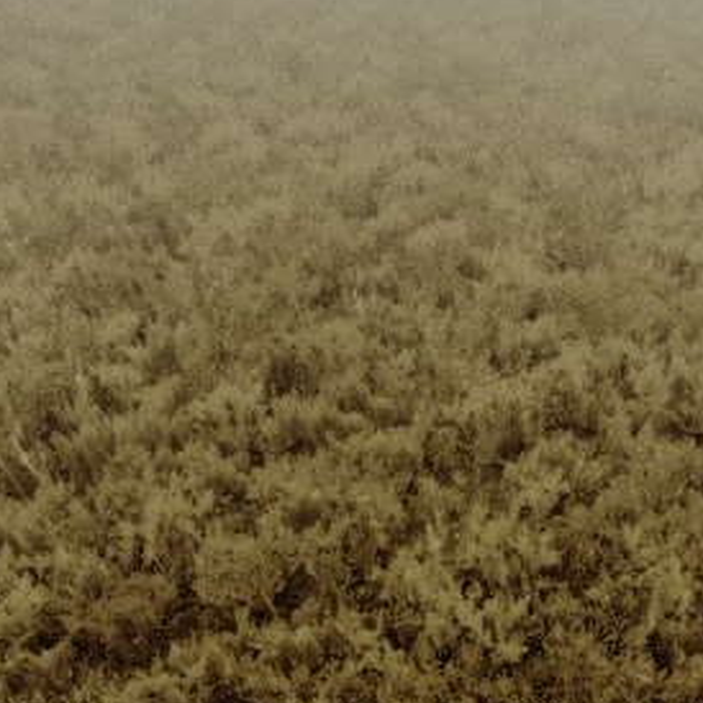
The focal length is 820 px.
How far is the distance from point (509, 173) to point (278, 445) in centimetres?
511

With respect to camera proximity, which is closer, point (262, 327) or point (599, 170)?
point (262, 327)

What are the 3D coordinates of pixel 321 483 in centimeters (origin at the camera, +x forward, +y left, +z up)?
(475, 15, -77)

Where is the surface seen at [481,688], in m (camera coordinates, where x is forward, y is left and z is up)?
(3.55, -0.58, -1.55)

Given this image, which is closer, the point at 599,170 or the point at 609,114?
the point at 599,170

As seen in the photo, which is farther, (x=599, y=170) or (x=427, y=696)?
(x=599, y=170)

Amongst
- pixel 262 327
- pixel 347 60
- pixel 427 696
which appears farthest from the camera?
pixel 347 60

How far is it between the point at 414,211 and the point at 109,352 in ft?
11.2

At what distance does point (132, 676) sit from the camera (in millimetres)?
4335

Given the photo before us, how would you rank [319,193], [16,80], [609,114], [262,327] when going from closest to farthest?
1. [262,327]
2. [319,193]
3. [609,114]
4. [16,80]

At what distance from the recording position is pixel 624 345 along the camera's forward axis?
19.7 ft

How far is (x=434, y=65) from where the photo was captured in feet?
43.0

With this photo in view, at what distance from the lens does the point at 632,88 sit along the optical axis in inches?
482

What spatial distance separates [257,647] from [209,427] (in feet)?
7.98

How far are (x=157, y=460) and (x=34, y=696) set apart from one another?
5.75 ft

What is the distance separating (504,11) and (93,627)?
14336 mm

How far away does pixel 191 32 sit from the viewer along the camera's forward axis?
47.1 feet

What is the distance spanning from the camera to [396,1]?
16.2 metres

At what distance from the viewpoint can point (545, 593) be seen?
14.8 feet

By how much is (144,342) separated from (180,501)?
2.89 m

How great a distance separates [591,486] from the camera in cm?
528

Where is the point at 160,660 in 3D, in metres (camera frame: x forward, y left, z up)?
(4.02, 0.91, -1.51)

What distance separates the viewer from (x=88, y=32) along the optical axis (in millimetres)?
14662
